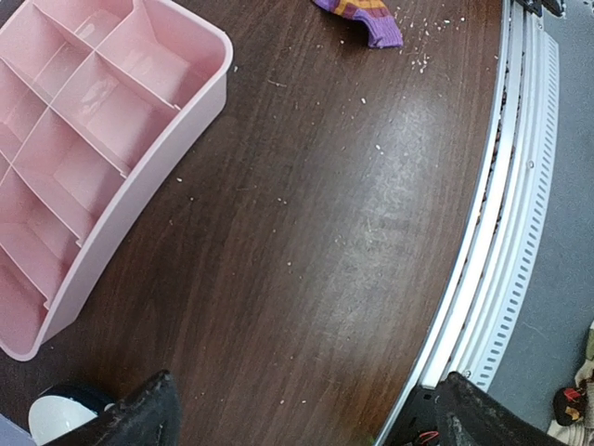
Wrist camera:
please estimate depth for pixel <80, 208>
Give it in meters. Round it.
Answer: 0.24 m from the camera.
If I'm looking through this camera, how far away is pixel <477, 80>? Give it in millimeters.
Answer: Its depth is about 321 mm.
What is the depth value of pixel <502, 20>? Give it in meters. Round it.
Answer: About 0.33 m from the camera.
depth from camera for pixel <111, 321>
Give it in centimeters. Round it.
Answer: Roughly 26 cm from the viewpoint.
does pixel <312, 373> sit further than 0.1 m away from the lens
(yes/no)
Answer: Yes.
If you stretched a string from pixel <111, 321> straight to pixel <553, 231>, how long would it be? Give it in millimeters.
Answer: It comes to 544 mm.
